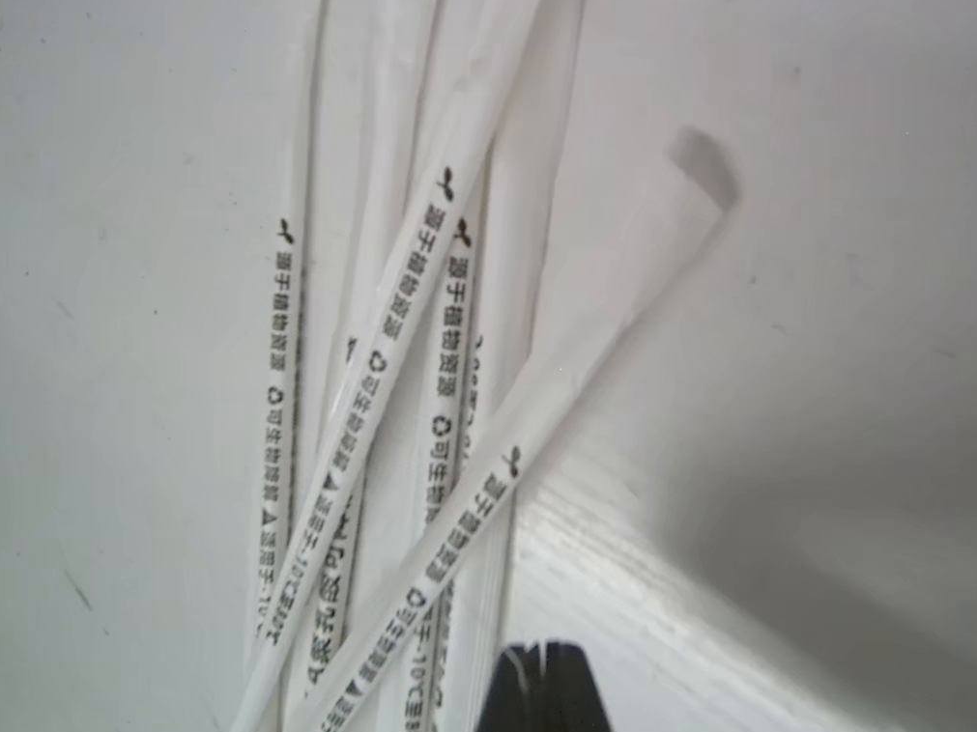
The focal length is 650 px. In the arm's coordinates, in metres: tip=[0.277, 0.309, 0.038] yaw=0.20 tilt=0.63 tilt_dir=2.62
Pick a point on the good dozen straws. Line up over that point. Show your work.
Good dozen straws: pixel (403, 298)
Where the gripper would land: (610, 590)
Error right in the picture ≈ -0.042 m
Error up in the picture ≈ 0.049 m
Picture right, in the arm's axes = (cos(yaw), sin(yaw)) = (cos(0.20), sin(0.20)) = (0.980, 0.199)
Picture up, in the arm's axes = (-sin(yaw), cos(yaw)) = (-0.199, 0.980)
Move = error right * picture right + error up * picture up = -0.042 * (0.980, 0.199) + 0.049 * (-0.199, 0.980) = (-0.051, 0.040) m
Target = tip + move = (0.277, 0.309) + (-0.051, 0.040) = (0.226, 0.349) m
Length of the move = sqrt((-0.051)^2 + 0.040^2) = 0.065 m
Lined up to begin with (within 0.02 m)? 0.065 >= 0.02, so no
